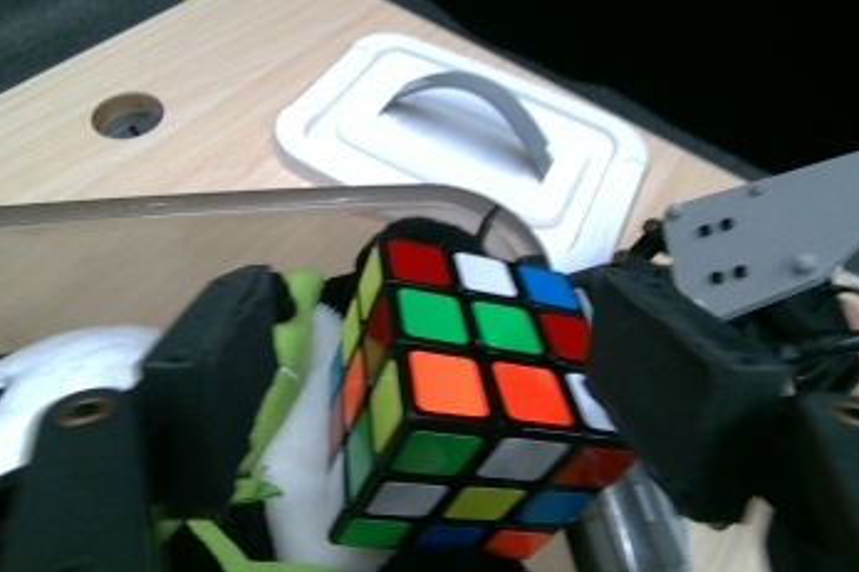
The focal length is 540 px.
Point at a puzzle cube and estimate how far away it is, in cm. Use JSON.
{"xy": [479, 451], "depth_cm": 11.7}
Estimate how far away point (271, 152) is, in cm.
37.3
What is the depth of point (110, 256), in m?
0.190
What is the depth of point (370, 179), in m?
0.357
